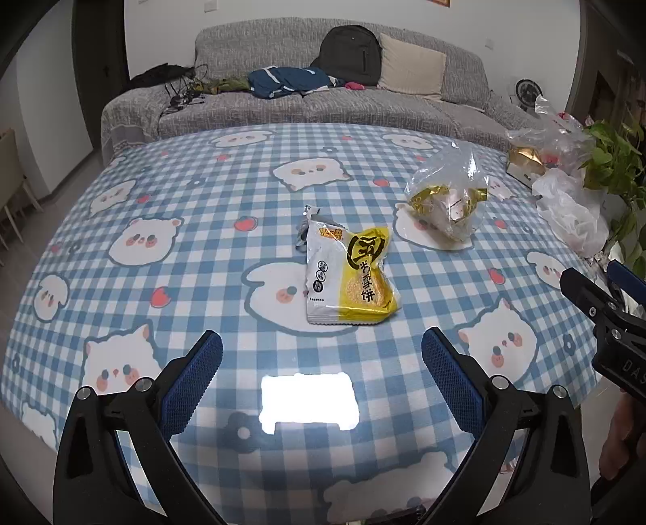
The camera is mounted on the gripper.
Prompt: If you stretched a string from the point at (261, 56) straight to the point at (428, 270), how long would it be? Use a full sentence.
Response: The distance of the point at (261, 56) from the point at (428, 270) is about 146.5 cm.

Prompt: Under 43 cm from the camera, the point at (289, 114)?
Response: Nope

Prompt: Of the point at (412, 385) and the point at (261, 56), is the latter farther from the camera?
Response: Yep

